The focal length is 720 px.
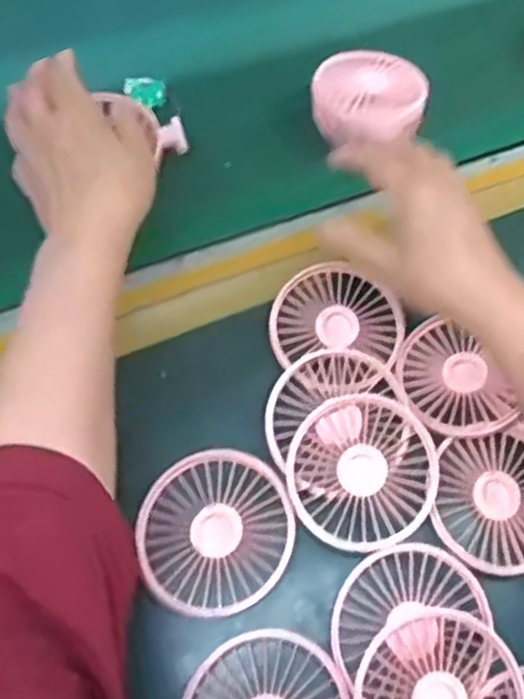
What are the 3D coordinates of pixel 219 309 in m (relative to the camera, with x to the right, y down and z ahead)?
(-0.027, -0.028, 0.492)

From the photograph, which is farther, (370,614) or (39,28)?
(39,28)

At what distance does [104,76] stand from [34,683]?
0.583 m

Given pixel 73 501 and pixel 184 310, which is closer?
pixel 73 501

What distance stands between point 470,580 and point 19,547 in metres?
0.245

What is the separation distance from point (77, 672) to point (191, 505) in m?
0.153

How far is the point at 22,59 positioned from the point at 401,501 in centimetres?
52.0

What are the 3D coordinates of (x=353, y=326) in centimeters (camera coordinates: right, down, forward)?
(6.2, -1.6, 47.9)

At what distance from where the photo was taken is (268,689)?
409 mm

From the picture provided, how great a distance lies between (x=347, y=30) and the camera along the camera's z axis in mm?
793

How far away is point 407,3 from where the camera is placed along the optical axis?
79.3 cm

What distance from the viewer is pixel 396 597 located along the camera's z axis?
42.2 cm

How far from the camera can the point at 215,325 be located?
0.493 metres

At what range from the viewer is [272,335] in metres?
0.480

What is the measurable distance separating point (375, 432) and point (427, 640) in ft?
0.383

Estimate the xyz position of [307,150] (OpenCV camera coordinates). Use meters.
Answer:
(0.035, -0.153, 0.540)

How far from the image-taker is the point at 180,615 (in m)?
0.421

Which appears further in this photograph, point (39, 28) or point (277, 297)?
point (39, 28)

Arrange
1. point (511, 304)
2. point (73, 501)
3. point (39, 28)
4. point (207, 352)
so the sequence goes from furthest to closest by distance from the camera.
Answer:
point (39, 28), point (207, 352), point (511, 304), point (73, 501)

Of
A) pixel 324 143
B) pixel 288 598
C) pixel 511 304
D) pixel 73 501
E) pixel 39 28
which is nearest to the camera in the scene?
pixel 73 501

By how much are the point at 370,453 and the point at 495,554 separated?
94 mm

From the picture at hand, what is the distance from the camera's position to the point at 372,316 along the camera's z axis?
0.490 metres

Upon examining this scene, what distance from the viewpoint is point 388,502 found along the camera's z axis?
1.426 feet
